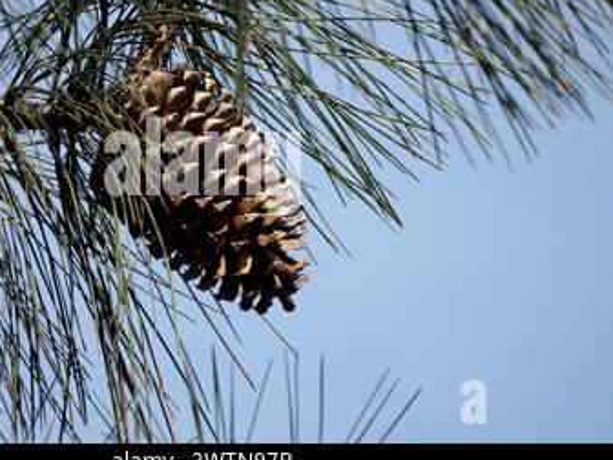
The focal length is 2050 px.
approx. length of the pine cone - 5.5 inches
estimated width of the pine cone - 3.1 inches
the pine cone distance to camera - 40.3 inches
